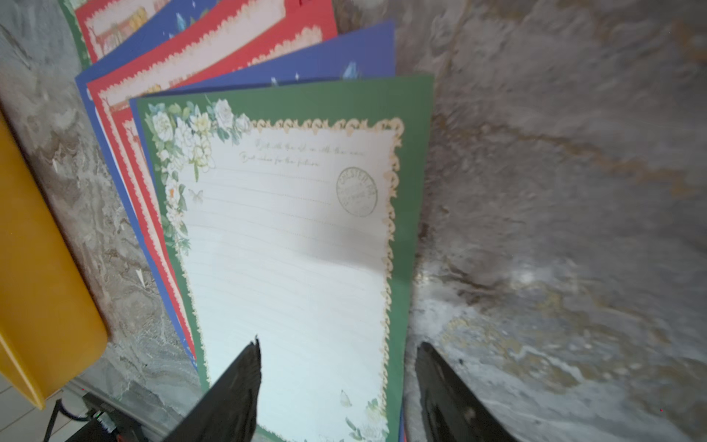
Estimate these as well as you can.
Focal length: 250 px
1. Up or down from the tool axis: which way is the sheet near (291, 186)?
Up
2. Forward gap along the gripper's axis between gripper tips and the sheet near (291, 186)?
5.4 cm
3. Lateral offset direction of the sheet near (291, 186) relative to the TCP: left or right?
Left
